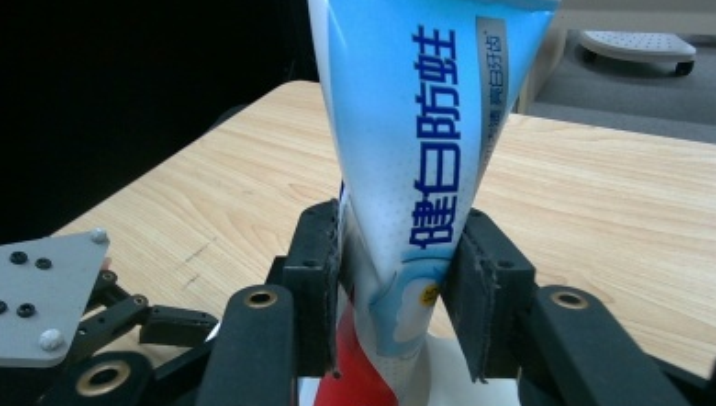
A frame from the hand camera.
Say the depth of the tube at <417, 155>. 7.5 centimeters
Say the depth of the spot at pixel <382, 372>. 9.2 centimeters
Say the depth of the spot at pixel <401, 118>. 7.3 centimeters
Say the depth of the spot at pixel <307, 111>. 46.7 centimeters
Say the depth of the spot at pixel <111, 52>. 121.8 centimeters
